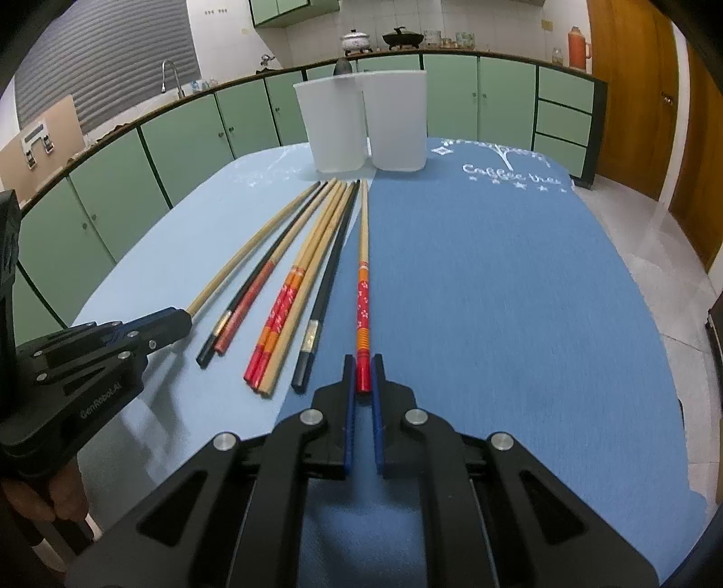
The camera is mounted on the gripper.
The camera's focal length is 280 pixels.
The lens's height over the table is 12.3 centimeters.
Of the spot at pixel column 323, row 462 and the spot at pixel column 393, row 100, the spot at pixel column 323, row 462 is lower.
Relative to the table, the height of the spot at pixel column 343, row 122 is 6.4 centimeters.
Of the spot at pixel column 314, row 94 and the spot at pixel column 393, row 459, the spot at pixel column 314, row 94 is higher.
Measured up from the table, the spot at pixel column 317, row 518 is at 0.0 centimeters.
